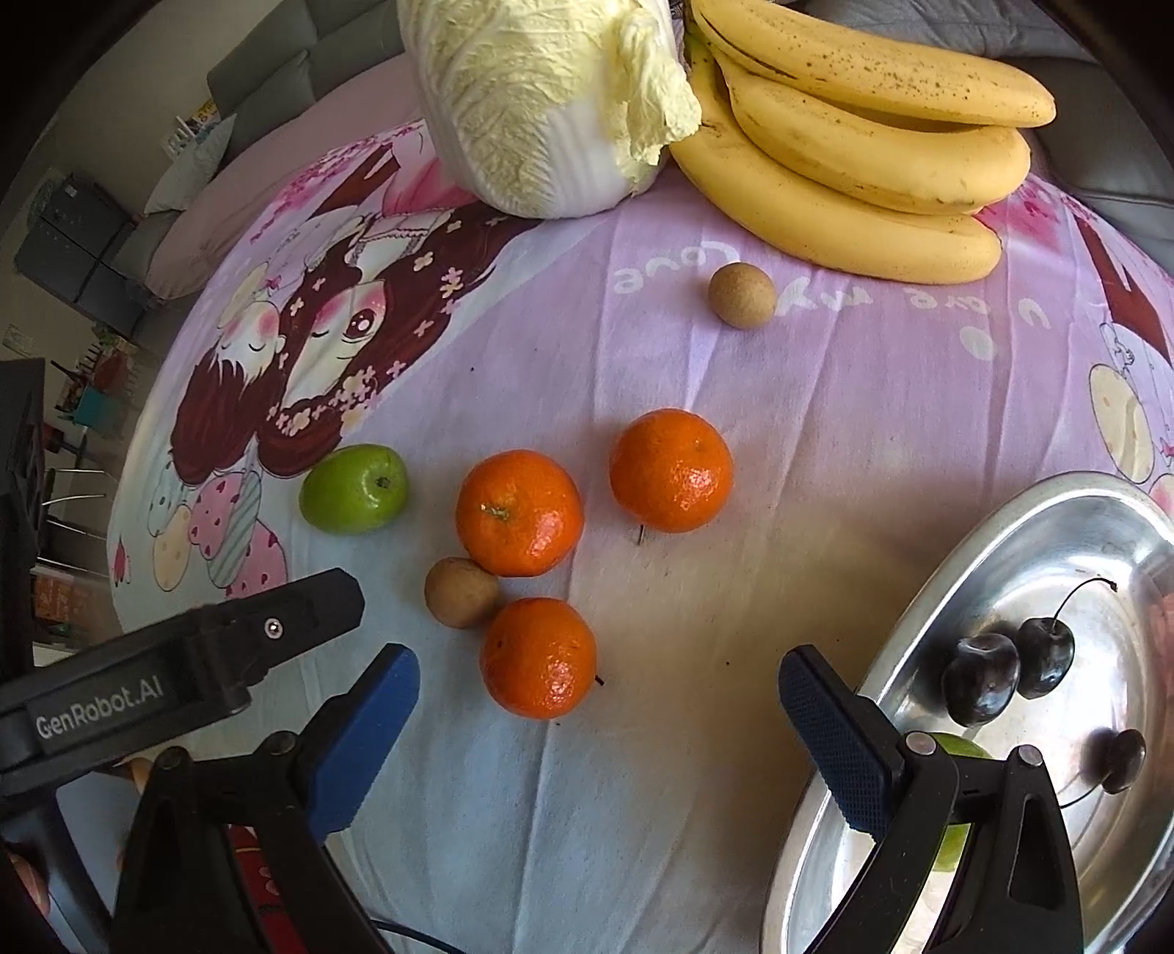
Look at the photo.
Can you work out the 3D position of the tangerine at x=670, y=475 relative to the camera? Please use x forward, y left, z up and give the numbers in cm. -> (12.1, -2.0, 1.2)
